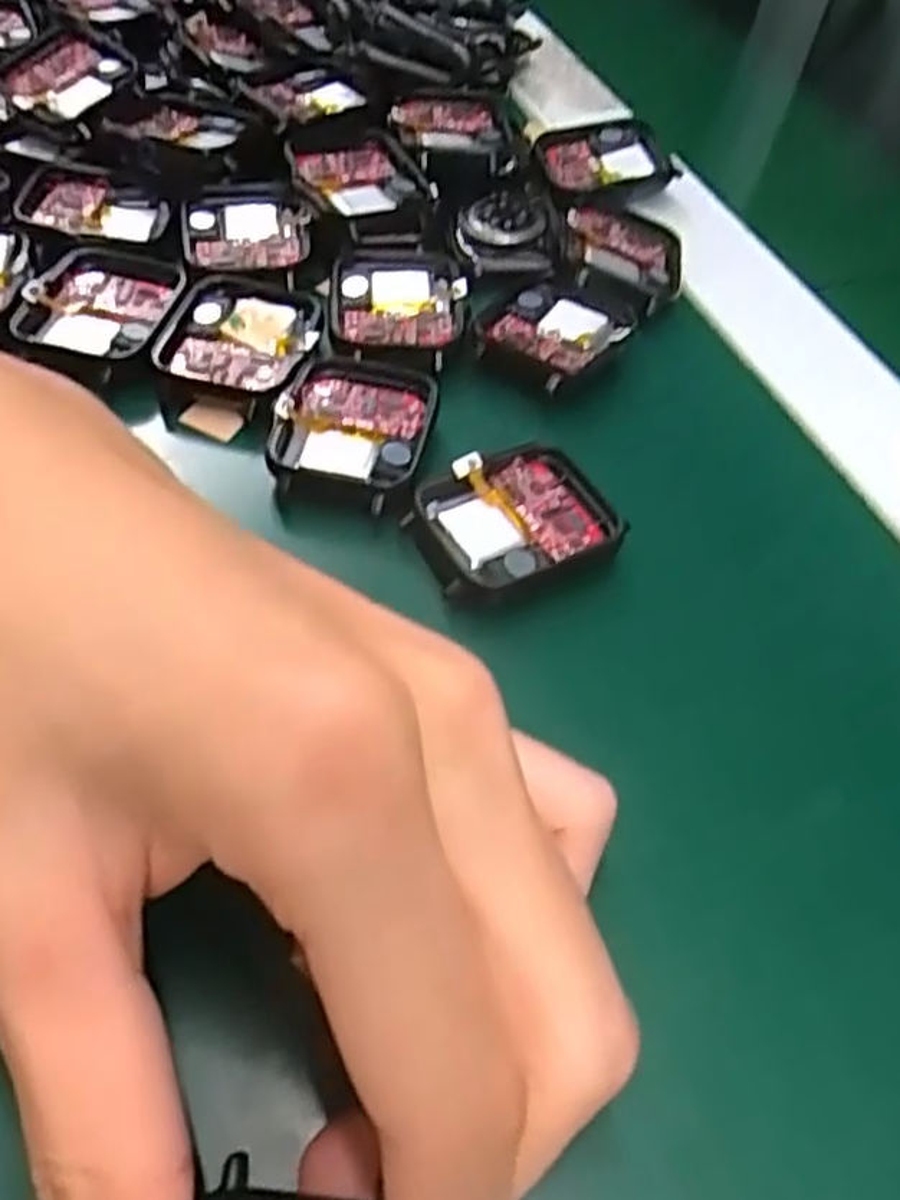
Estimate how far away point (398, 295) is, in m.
0.26
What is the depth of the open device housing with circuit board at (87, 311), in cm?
25.2
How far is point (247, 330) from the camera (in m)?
0.25
